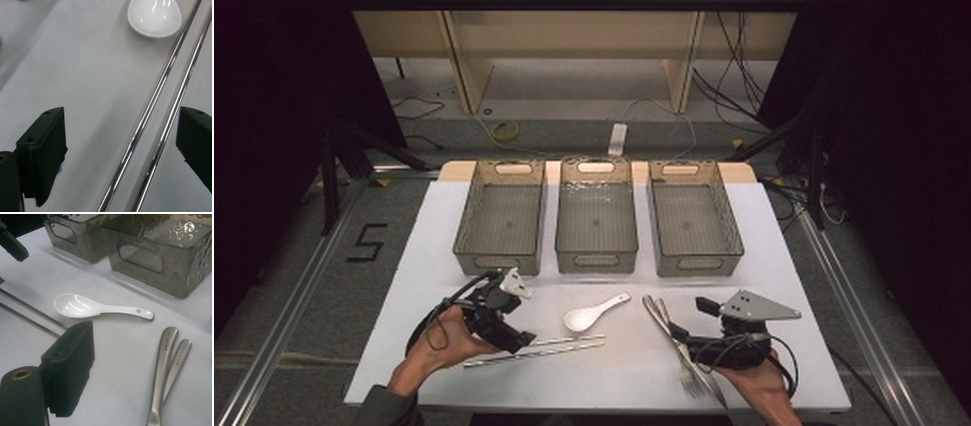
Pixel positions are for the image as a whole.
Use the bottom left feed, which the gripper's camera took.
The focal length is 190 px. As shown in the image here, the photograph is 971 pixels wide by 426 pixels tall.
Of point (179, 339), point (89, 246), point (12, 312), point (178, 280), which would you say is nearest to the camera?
point (179, 339)

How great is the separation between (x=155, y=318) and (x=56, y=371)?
194 mm

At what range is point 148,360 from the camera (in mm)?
206

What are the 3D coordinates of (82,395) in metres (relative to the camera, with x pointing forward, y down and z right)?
(0.196, 0.075, -0.022)

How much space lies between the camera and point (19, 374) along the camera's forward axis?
0.070 meters

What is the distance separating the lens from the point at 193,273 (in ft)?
0.773

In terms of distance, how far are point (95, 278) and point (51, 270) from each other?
0.325 feet

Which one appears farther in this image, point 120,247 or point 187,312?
point 120,247

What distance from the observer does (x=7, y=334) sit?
282 mm

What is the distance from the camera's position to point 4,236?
0.292 meters

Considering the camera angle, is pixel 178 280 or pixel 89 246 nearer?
pixel 178 280

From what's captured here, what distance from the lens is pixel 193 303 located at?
24.8 centimetres

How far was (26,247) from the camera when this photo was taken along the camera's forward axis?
0.475m

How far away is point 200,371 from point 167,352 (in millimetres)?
39

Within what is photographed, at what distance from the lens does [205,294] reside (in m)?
0.254

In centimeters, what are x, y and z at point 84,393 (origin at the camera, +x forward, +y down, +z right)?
(19.6, 7.3, -2.1)

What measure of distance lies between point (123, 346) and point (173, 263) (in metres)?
0.120
